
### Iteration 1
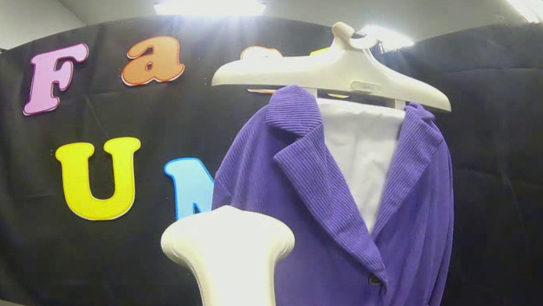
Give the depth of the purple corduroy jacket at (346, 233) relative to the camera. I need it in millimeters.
Approximately 282mm.

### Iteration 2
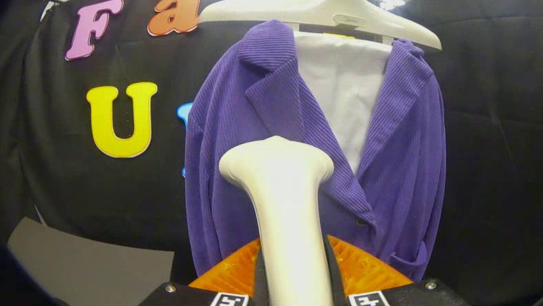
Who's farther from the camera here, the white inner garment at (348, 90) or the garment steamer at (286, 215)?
The white inner garment lies farther out.
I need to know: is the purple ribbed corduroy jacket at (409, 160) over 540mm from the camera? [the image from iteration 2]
No

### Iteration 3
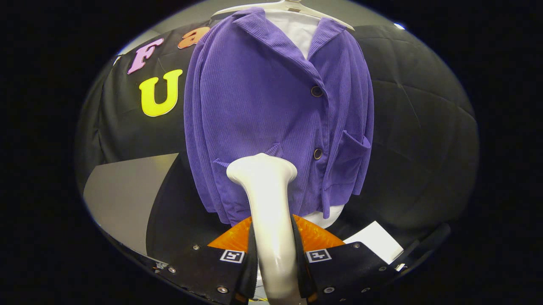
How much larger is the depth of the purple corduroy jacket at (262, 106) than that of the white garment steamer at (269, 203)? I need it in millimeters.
Roughly 75mm.
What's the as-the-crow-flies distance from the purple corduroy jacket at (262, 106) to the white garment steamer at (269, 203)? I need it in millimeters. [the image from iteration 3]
~162mm

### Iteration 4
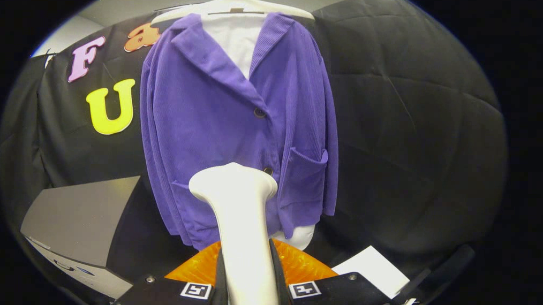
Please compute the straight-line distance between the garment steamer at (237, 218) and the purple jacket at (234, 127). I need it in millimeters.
It comes to 210mm.

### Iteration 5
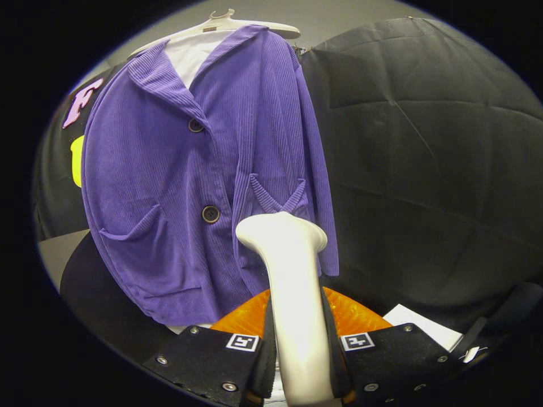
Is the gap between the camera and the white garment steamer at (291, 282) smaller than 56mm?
No
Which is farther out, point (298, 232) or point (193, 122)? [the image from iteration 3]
Point (193, 122) is further.
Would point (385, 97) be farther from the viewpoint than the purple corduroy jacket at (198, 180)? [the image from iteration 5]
Yes
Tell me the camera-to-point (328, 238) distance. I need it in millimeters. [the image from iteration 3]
Looks like 85mm.
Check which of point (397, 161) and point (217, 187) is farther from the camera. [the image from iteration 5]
Point (397, 161), I'd say.
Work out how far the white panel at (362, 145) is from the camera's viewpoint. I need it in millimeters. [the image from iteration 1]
It's 334mm away.
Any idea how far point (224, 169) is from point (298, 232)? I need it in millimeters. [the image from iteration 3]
~176mm
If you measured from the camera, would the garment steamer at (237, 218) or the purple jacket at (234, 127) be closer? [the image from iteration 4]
It looks like the garment steamer is nearer.
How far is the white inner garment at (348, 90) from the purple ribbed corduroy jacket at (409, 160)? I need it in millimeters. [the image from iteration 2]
Estimated: 132mm.
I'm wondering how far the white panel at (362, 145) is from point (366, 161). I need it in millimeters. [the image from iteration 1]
Approximately 24mm.
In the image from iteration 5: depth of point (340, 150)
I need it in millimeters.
About 676mm from the camera.
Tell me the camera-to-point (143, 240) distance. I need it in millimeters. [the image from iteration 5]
Point (143, 240) sits about 194mm away.
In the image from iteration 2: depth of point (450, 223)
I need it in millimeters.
That's 558mm.
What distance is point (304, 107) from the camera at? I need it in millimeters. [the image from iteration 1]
Roughly 305mm.
